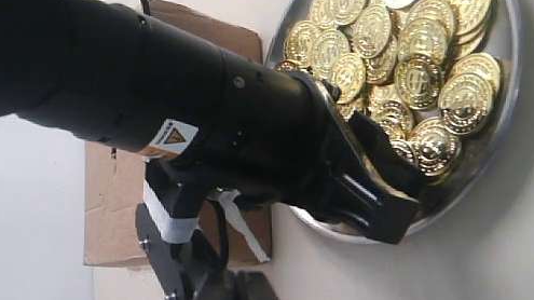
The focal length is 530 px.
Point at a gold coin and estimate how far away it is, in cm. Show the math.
Location: (466, 100)
Edges: (466, 73), (466, 135)
Size in pixels = 135 - 73 = 62 px
Actual size ≈ 3.3 cm
Distance = focal length · actual size / size in pixels = 530 · 3.3 / 62 = 28.2 cm
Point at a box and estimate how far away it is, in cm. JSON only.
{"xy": [113, 172], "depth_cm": 42.2}
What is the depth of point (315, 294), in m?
0.378
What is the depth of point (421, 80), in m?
0.311
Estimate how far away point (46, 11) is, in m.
0.169
